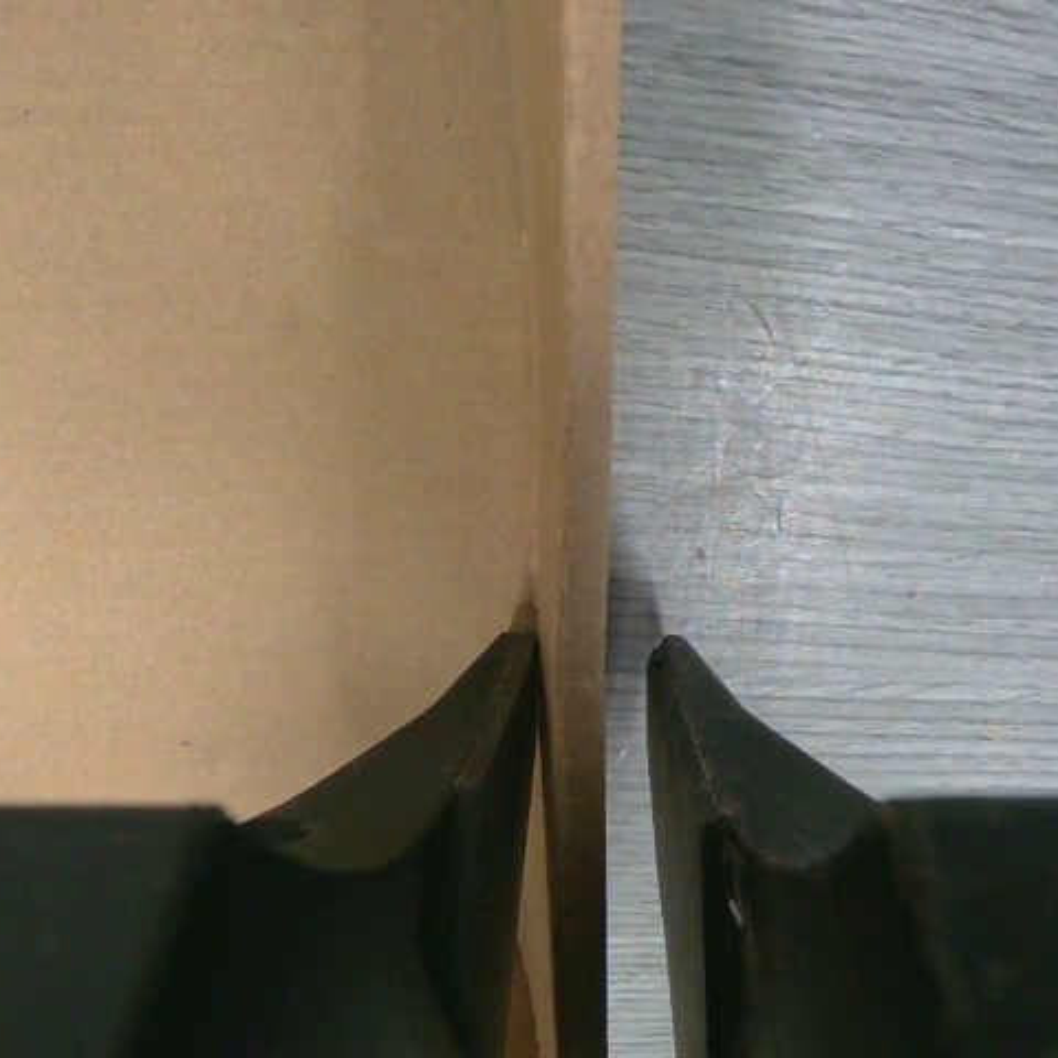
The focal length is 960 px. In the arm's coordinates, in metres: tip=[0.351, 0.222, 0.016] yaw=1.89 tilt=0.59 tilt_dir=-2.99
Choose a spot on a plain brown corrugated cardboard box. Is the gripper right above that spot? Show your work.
Plain brown corrugated cardboard box: at (146, 265)
Where the gripper would land: (586, 656)
Gap right in the image ≈ -0.057 m
Gap up in the image ≈ 0.059 m
Image right, in the arm's axes = (cos(yaw), sin(yaw)) = (cos(1.89), sin(1.89)) = (-0.314, 0.949)
Image up, in the arm's axes = (-sin(yaw), cos(yaw)) = (-0.949, -0.314)
Move = gap right · image right + gap up · image up = -0.057 · (-0.314, 0.949) + 0.059 · (-0.949, -0.314) = (-0.038, -0.073) m
New position = tip + move = (0.351, 0.222) + (-0.038, -0.073) = (0.313, 0.149) m
Length of the move = √((-0.038)² + (-0.073)²) = 0.082 m
Lined up (within 0.02 m)? 0.082 ≥ 0.02, so no
